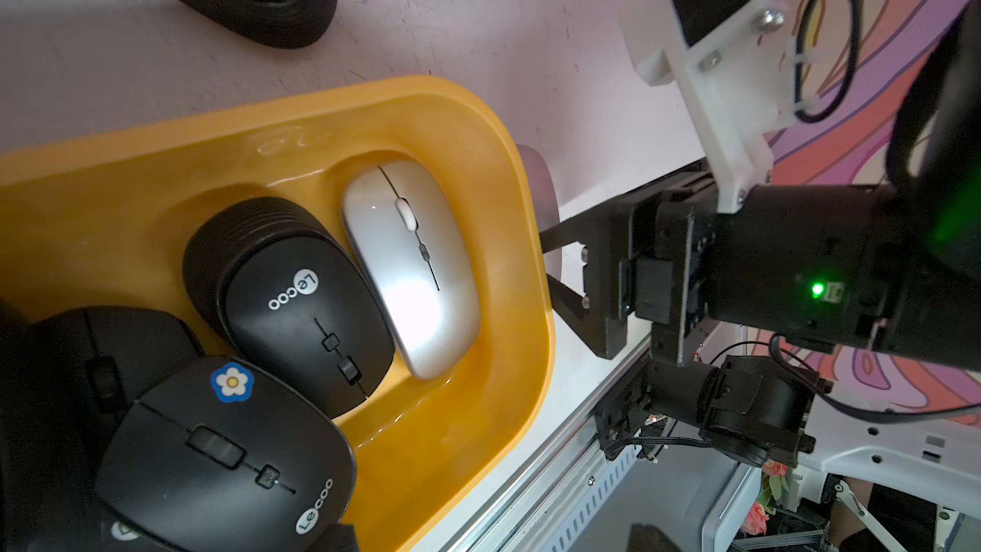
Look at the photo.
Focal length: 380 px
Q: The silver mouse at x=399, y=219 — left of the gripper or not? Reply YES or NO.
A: YES
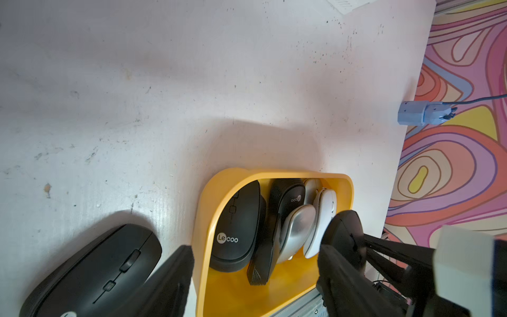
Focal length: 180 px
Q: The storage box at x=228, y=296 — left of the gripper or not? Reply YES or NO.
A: YES
